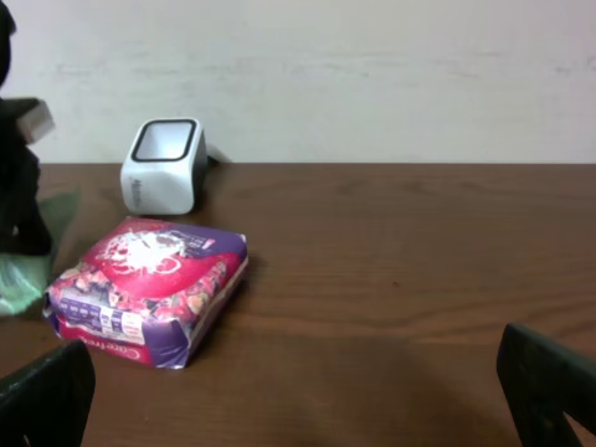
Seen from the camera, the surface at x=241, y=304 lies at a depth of 354 mm.
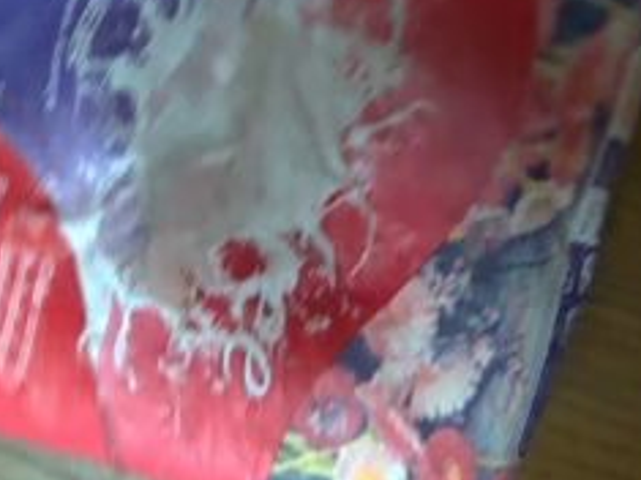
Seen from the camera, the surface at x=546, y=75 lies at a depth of 148 mm.
